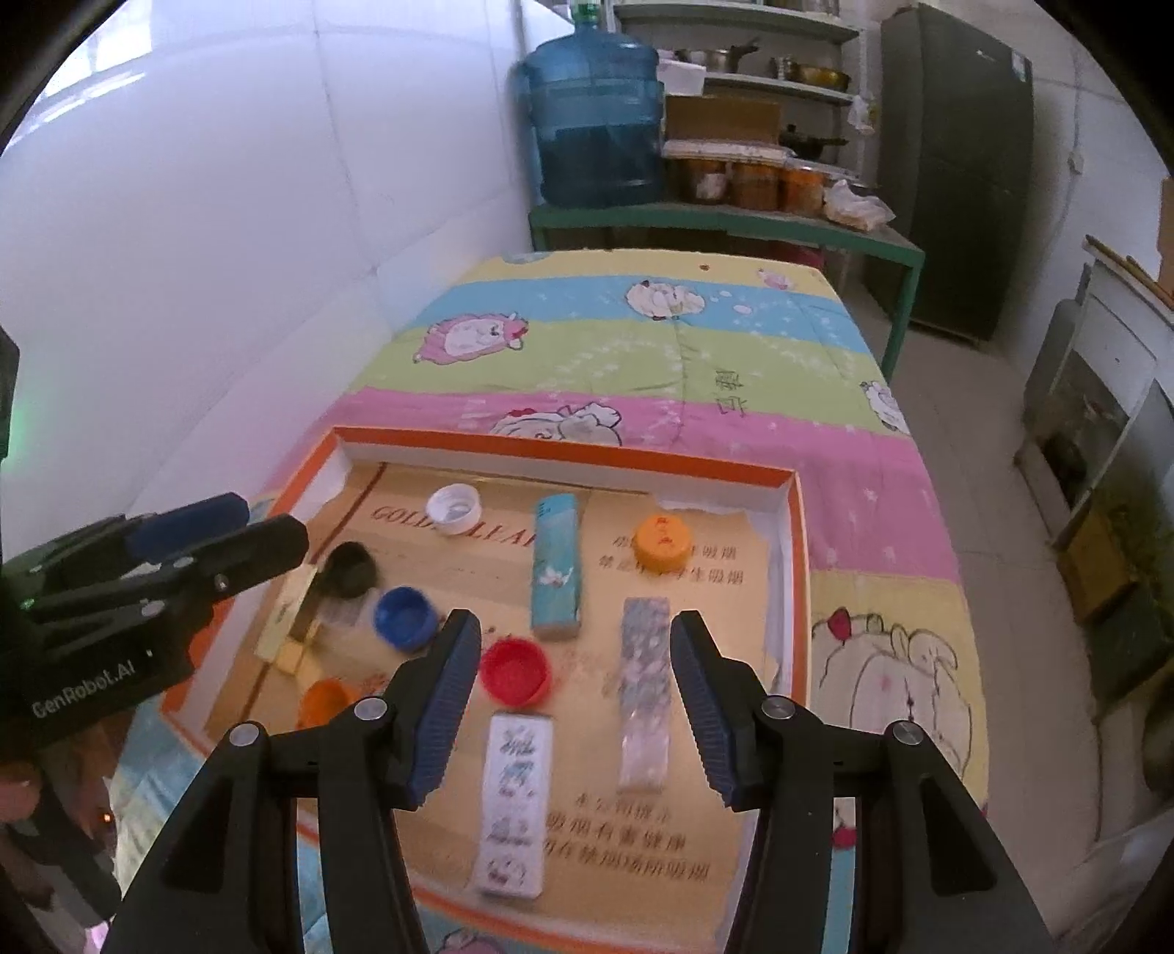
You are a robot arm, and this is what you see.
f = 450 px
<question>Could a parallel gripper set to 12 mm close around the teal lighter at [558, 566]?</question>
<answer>No</answer>
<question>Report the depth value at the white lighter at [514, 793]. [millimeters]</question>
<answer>146</answer>
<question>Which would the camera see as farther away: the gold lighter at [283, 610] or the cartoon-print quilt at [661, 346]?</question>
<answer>cartoon-print quilt</answer>
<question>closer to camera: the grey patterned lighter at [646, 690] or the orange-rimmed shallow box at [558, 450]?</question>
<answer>grey patterned lighter</answer>
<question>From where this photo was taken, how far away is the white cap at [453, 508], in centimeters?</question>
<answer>25.2</answer>
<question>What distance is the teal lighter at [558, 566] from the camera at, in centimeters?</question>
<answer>21.1</answer>
